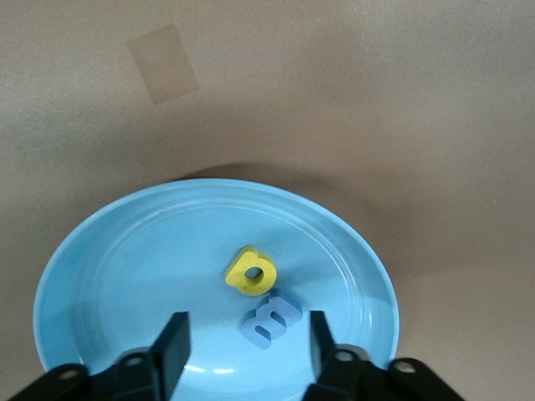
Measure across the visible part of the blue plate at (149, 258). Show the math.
True size ≈ 17.9 cm
Edges: (38, 289), (392, 289)
Apparent size = 392 − 38 = 354 px
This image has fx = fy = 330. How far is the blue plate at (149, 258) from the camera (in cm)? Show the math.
Distance = focal length × true size / apparent size = 330 × 17.9 / 354 = 16.7 cm
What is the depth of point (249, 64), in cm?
15.1
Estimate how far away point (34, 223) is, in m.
0.174
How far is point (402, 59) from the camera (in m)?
0.153
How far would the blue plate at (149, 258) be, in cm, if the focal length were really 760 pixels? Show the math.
Distance = focal length × true size / apparent size = 760 × 17.9 / 354 = 38.4 cm
